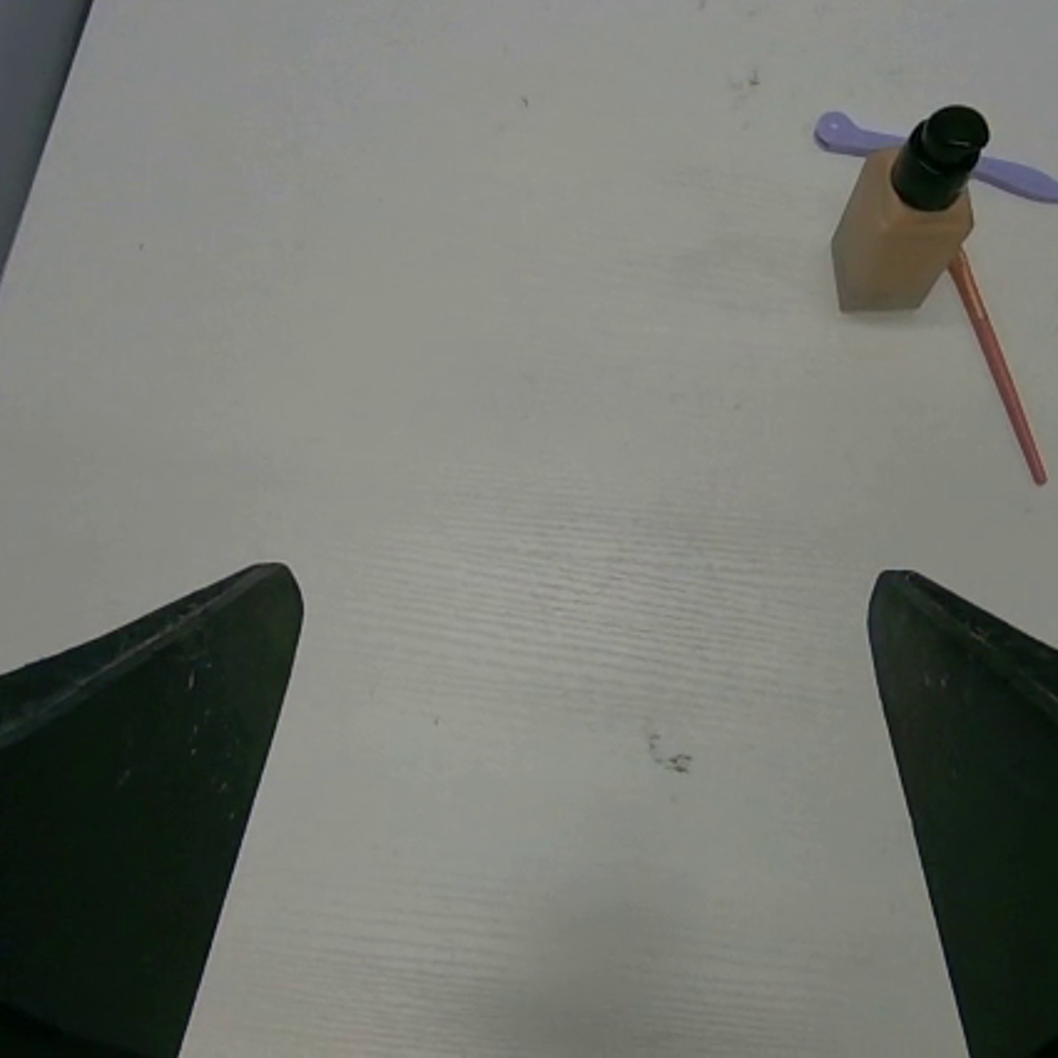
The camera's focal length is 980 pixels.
If both sat the same distance from one lamp, which of the dark cap located at (x=937, y=160) or the tan bottle located at (x=904, y=230) would cast the larger shadow?
The tan bottle

Of right or left, which half of the picture lacks the tan bottle located at (x=904, y=230)?
Left

Suppose the arm on whichever side of the frame is closer handles the dark cap located at (x=937, y=160). Is that the right-side arm?
Yes

Which would be easier to squeeze onto a nearly full shelf, the dark cap located at (x=937, y=160) or the tan bottle located at (x=904, y=230)?
The dark cap

